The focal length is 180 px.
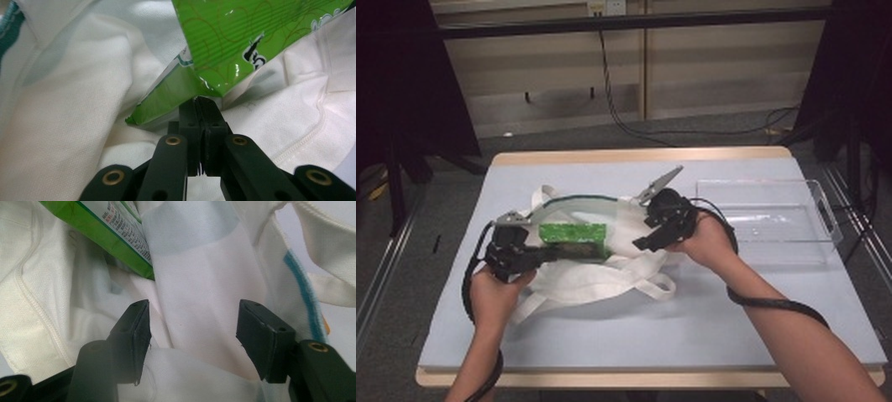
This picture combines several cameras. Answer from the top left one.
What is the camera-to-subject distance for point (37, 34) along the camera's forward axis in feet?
0.275

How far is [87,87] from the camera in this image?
11.0 centimetres

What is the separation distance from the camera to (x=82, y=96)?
4.24 inches

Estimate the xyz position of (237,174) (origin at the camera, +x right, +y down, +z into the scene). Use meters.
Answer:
(0.020, 0.025, 0.061)

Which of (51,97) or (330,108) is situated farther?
(330,108)

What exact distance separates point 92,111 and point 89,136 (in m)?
0.015

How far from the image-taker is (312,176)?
2.22 inches

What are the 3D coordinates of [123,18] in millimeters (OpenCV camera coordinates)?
(-43, -65, 143)

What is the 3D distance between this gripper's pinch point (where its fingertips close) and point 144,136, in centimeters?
4.8

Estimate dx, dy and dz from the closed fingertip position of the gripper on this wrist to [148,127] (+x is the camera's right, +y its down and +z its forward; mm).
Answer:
(-33, 14, 29)

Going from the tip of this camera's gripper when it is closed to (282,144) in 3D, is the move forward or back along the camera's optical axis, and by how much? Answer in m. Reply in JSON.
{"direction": "forward", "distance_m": 0.022}

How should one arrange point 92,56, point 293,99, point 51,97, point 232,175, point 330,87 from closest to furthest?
point 232,175 → point 51,97 → point 92,56 → point 293,99 → point 330,87

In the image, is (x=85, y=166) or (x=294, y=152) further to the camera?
(x=294, y=152)

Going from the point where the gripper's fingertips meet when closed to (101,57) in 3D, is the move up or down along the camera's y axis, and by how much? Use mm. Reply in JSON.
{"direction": "up", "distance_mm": 38}

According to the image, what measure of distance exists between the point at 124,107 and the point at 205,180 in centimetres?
8.6

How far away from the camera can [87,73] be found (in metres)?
0.115

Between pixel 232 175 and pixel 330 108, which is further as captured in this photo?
pixel 330 108

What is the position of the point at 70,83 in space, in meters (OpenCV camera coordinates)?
(-0.064, -0.010, 0.108)

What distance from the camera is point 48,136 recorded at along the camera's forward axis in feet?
0.314

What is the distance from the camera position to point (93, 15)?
0.133m

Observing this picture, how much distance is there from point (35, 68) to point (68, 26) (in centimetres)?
3.3

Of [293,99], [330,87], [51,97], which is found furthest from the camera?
[330,87]

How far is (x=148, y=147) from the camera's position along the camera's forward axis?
0.400 feet

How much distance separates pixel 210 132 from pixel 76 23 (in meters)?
0.113

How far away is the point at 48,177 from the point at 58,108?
3.6cm

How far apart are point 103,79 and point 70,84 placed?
19mm

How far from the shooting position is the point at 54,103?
0.328 ft
